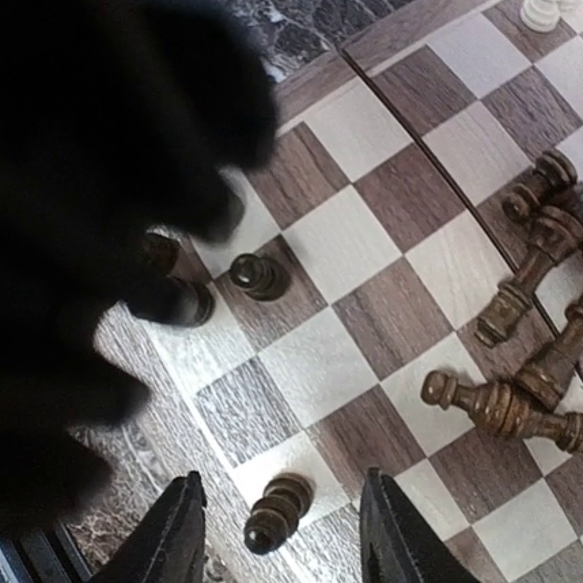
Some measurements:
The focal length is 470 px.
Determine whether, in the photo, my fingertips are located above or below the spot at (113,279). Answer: Below.
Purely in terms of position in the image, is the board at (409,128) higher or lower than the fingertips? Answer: Higher.
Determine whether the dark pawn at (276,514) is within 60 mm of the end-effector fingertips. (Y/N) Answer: Y.
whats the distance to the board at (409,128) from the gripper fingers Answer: 126 mm.
